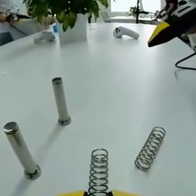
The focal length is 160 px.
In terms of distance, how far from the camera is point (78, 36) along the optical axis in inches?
27.72

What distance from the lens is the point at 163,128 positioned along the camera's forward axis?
17.8 centimetres

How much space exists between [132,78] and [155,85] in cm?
4.9

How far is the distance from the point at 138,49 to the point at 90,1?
1.069 ft

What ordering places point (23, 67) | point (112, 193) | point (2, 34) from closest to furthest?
point (112, 193)
point (23, 67)
point (2, 34)

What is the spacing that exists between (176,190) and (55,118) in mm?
167

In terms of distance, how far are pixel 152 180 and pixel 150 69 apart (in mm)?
282

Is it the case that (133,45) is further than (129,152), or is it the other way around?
(133,45)

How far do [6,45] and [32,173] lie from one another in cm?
113.3

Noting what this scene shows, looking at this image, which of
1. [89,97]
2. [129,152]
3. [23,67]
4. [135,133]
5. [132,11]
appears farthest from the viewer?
[132,11]

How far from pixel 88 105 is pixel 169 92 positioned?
0.453ft

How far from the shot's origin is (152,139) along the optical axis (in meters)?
0.157

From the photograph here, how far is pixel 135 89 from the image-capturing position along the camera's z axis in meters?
0.272

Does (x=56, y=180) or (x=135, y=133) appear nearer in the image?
(x=56, y=180)

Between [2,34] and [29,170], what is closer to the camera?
[29,170]

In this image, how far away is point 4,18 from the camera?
3.669 feet

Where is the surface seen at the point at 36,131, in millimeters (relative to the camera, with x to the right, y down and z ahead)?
(-77, 40, 189)

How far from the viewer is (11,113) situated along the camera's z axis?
22.8cm

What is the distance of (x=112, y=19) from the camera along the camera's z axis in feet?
10.672

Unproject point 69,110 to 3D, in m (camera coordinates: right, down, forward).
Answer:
(-0.040, 0.017, 0.226)

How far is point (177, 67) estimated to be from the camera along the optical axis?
1.219 ft

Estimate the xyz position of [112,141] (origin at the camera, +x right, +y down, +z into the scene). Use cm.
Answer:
(1.6, 4.6, 17.0)

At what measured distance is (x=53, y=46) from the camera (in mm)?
666
